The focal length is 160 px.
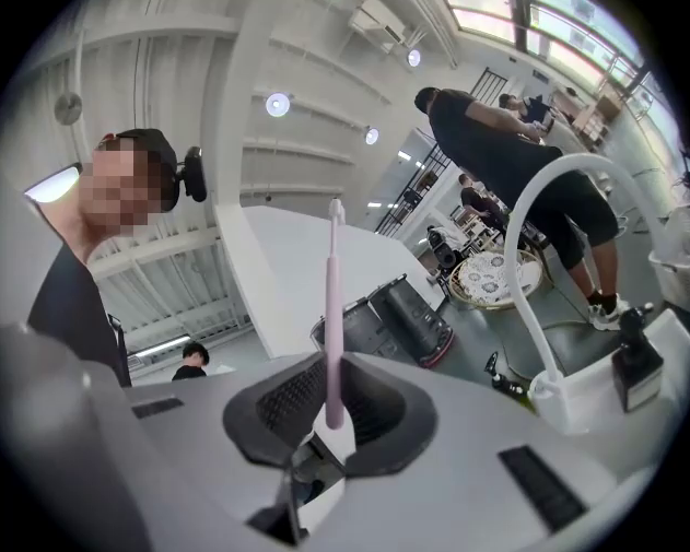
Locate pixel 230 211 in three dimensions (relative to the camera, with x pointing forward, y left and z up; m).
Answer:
(1.258, 1.037, 0.590)

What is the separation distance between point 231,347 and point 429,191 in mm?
7597

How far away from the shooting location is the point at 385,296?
1856mm

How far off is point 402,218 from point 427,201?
1288 mm

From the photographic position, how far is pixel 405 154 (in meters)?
5.974

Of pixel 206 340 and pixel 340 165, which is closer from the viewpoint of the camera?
pixel 206 340

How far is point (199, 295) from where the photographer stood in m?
2.241

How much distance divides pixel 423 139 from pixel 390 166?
1.935 metres

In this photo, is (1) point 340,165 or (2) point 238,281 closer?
(2) point 238,281

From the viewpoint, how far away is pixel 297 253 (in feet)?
8.213

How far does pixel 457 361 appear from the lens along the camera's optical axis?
4.342 feet

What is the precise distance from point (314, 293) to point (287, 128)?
17.056ft

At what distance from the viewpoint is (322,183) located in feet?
20.780

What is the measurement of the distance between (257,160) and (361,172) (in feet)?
13.816

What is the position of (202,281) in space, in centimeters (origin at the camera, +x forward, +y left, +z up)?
(208.6, 220.9, -8.6)

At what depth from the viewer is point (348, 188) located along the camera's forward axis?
7107 mm

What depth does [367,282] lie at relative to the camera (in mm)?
2726

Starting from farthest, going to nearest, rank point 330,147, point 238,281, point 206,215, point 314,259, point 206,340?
point 330,147 > point 206,340 > point 314,259 > point 206,215 > point 238,281

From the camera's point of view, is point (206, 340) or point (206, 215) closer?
point (206, 215)

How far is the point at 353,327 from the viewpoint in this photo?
52.09 inches

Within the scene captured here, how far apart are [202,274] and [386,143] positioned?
7.120 metres

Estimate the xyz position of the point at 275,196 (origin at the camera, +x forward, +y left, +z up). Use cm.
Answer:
(541.1, 253.6, 292.9)

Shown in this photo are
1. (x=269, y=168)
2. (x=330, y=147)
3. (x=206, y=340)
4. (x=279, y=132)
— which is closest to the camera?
(x=206, y=340)
